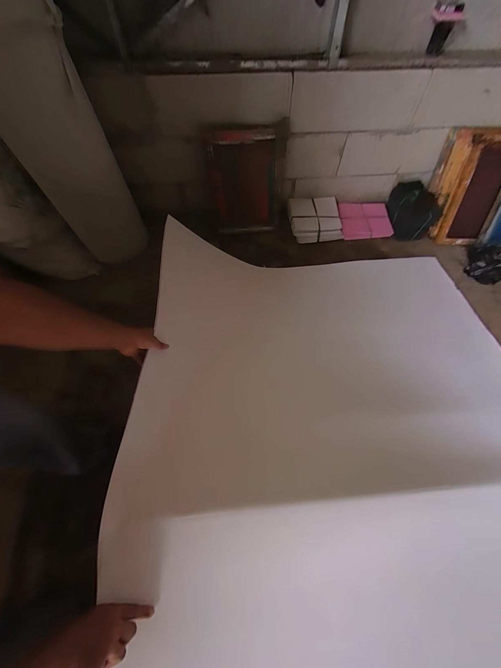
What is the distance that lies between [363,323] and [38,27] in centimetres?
128.7

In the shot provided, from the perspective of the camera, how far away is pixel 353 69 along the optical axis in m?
0.98

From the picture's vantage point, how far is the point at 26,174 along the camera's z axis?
91.5 cm

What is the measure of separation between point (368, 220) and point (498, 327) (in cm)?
80.6

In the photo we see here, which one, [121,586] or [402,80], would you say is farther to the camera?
[402,80]

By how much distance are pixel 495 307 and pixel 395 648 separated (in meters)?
1.35

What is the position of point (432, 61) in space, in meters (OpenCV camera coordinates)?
(0.703, -1.041, 0.971)

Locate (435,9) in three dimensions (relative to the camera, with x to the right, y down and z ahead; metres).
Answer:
(0.633, -1.099, 0.867)

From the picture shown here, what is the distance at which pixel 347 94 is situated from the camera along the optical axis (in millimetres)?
1028

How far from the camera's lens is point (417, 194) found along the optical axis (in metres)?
1.26

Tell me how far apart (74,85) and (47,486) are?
4.105ft

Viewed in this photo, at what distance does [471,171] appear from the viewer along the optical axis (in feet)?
3.74

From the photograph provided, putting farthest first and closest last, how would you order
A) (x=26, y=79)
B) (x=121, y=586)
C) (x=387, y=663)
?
1. (x=26, y=79)
2. (x=387, y=663)
3. (x=121, y=586)

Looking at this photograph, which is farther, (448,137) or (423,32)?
(448,137)

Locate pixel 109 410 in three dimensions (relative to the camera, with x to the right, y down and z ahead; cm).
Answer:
(-51.8, 28.6, 90.2)

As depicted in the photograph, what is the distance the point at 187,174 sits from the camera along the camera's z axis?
3.839 feet

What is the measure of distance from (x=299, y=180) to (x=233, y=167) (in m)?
0.35

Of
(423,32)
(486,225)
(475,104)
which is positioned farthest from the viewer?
(486,225)

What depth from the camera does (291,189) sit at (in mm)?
1308

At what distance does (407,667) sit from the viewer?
0.58 metres

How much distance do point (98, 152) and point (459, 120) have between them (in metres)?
1.53

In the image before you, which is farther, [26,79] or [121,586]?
[26,79]

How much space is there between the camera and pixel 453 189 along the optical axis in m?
1.20
